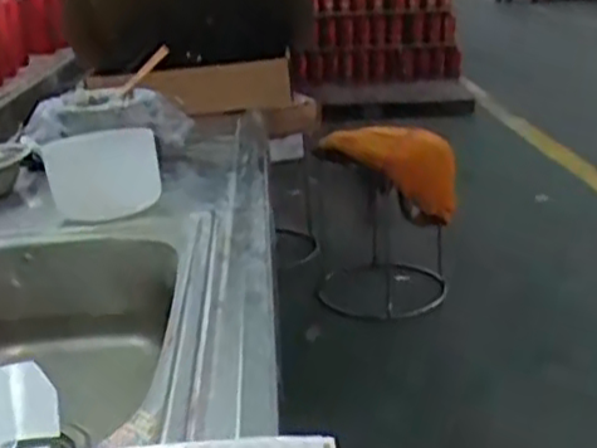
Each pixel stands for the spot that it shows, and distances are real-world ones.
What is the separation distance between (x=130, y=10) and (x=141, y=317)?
65.0cm

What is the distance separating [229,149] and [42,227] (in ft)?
1.007

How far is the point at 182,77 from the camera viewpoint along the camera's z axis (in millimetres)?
1356

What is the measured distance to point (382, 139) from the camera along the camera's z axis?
6.518 feet

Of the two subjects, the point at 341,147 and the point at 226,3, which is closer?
the point at 226,3

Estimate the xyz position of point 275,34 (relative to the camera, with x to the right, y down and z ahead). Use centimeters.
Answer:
(-3.7, -30.6, 129.2)

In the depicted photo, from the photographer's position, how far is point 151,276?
851 millimetres

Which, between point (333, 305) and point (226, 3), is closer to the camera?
point (226, 3)

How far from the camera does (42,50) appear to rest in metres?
1.946

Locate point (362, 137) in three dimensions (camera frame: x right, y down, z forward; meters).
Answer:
(0.164, -0.220, 2.033)

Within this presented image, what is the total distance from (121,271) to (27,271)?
0.098 meters

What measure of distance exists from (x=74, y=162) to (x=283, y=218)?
75.87 inches

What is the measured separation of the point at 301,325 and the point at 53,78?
2.514ft

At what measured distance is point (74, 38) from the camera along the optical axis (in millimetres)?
1396

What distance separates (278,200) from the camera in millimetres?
2770

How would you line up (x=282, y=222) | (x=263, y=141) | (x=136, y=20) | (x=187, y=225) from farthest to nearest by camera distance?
1. (x=282, y=222)
2. (x=136, y=20)
3. (x=263, y=141)
4. (x=187, y=225)

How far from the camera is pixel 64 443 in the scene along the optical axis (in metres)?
0.713

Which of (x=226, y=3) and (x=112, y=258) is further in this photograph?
(x=226, y=3)

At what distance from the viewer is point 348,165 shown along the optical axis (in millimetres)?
2059

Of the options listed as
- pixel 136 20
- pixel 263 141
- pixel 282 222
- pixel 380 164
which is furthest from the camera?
pixel 282 222

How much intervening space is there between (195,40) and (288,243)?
4.430 ft

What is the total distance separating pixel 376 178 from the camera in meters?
2.021

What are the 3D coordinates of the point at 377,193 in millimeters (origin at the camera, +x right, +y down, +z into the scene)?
(206, -80, 2067)
